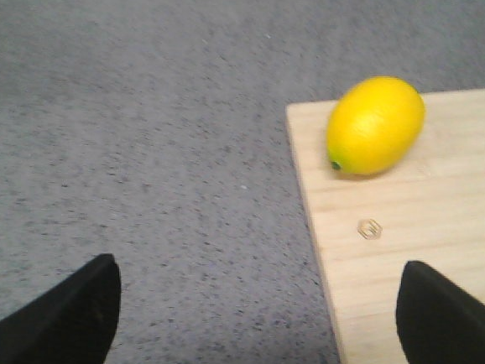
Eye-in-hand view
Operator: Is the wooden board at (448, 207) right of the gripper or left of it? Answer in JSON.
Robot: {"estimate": "right"}
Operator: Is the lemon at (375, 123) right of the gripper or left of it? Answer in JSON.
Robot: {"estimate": "right"}
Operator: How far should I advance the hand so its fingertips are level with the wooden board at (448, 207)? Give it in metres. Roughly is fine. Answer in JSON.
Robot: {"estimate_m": 0.19}
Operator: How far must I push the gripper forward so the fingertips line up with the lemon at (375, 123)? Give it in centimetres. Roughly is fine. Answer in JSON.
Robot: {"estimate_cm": 19}
